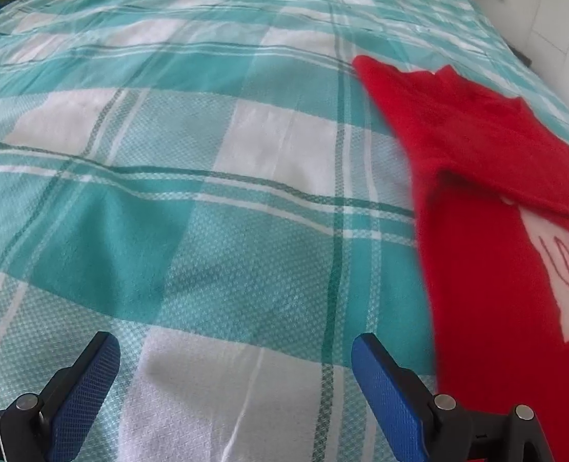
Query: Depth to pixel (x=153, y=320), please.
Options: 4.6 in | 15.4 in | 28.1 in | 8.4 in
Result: 4.6 in
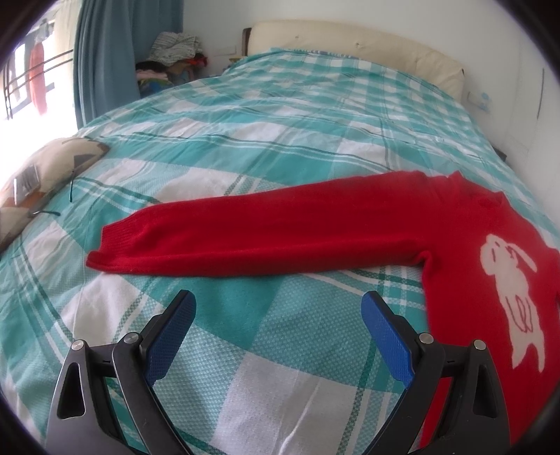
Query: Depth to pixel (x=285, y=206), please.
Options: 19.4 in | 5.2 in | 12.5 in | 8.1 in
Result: 8.1 in
